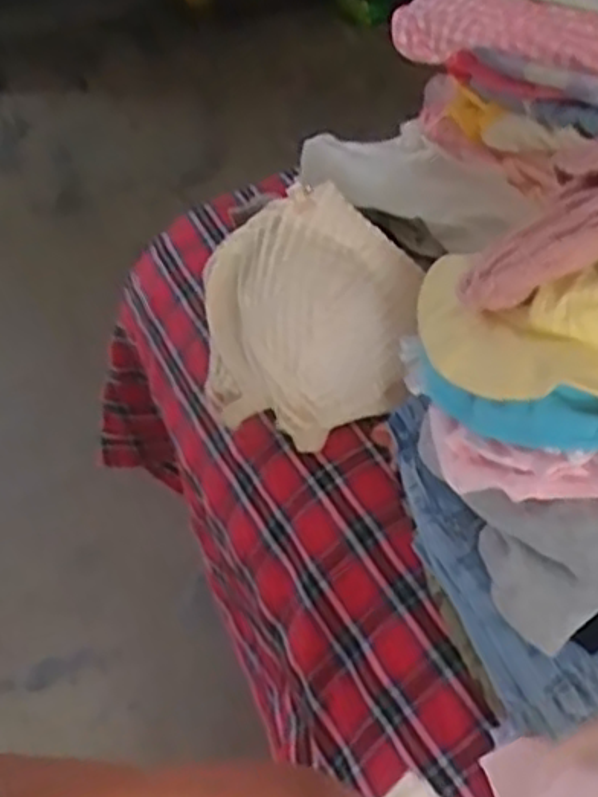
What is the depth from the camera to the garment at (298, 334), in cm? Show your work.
Edges: (316, 185), (315, 453)
Actual size across the line of sight ≈ 18.6 cm
Size in the image = √((316 - 315)² + (453 - 185)²) = 268 px
Focal length ≈ 900 px
Depth = focal length × actual size / size in the image = 900 × 18.6 / 268 = 62.5 cm
